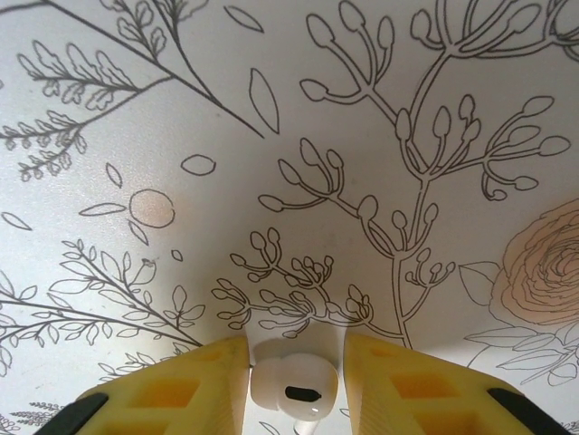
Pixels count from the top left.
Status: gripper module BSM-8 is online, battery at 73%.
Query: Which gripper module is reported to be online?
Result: Module BSM-8
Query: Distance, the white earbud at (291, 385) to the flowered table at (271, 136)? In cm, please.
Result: 6.1 cm
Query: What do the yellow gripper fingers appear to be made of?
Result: They appear to be made of plastic.
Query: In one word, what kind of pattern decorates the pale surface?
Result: Floral
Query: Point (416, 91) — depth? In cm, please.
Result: 6.2 cm
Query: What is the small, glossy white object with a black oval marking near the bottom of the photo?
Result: It is a wireless earbud.
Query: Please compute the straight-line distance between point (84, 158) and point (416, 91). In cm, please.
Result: 6.1 cm
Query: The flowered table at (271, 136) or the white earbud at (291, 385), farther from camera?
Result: the white earbud
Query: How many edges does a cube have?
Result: Twelve edges
